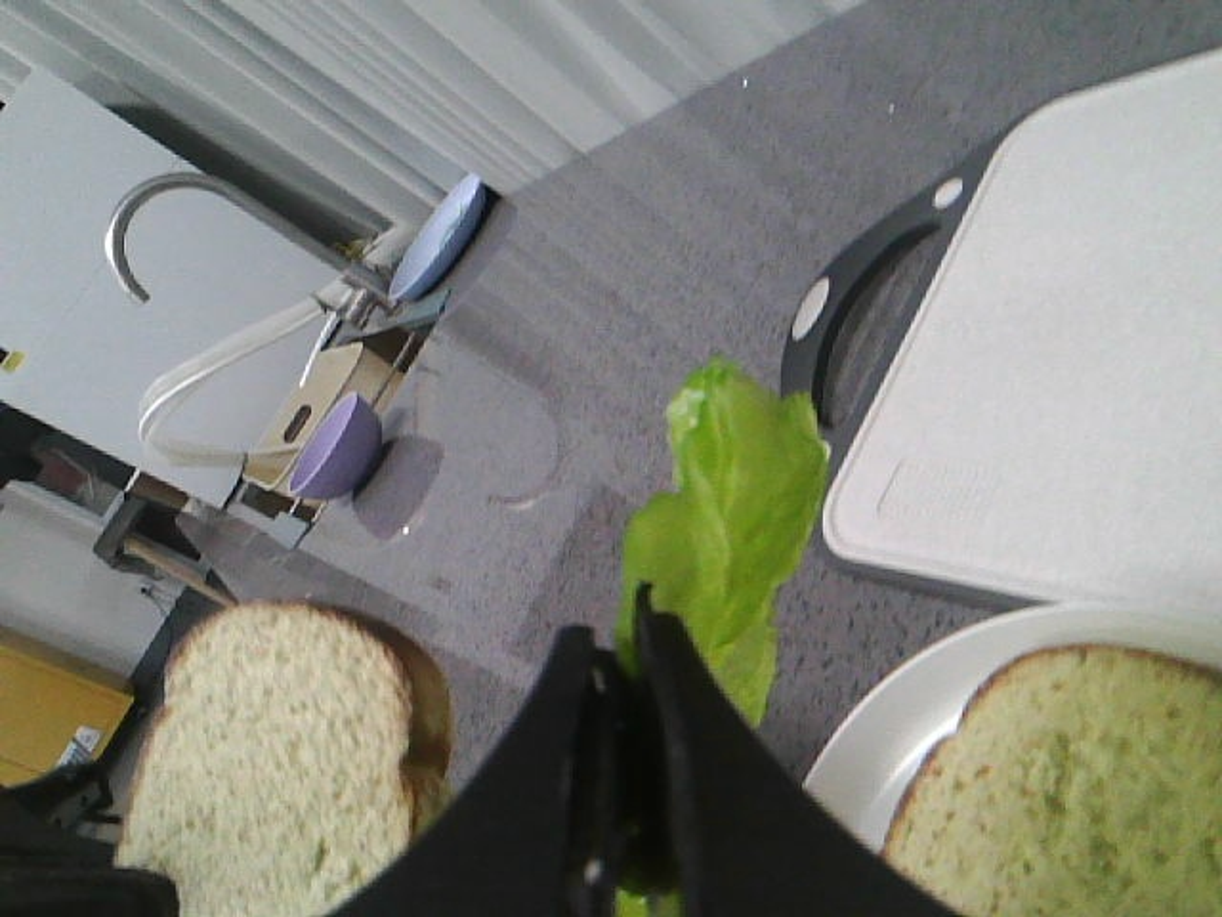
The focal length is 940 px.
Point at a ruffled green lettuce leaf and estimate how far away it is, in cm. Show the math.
Position in the image: (736, 516)
Endpoints: (633, 515), (799, 559)
Size in pixels = sqrt((799 - 633)^2 + (559 - 515)^2) = 172 px
Real size: about 2.5 cm
Depth = focal length * real size / size in pixels = 940 * 2.5 / 172 = 13.7 cm
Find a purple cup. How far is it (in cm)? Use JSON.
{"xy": [340, 442], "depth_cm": 99.9}
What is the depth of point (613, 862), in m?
0.096
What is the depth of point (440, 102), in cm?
113.1
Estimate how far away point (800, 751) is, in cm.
34.8
